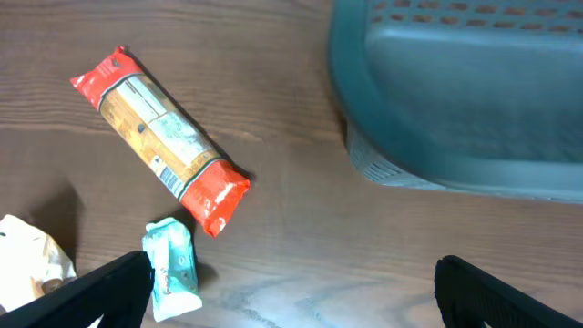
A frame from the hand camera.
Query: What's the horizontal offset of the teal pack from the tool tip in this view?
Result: Left by 0.15 m
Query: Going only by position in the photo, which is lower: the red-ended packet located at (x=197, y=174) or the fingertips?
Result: The fingertips
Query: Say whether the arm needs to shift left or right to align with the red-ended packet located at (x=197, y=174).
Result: Left
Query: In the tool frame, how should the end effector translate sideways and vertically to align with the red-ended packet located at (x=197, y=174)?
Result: Left by 0.12 m and down by 0.10 m
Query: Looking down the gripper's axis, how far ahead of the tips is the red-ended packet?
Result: 0.26 m
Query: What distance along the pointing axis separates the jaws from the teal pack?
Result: 0.21 m
